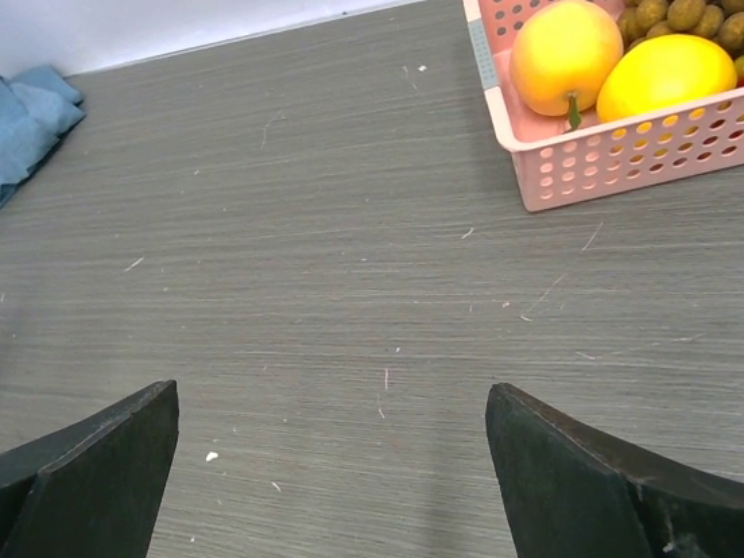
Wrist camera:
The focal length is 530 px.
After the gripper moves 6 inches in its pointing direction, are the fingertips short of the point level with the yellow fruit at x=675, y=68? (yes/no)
Yes.
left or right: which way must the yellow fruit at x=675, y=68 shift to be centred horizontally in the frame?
Left.
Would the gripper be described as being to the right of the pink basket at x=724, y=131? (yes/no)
No.
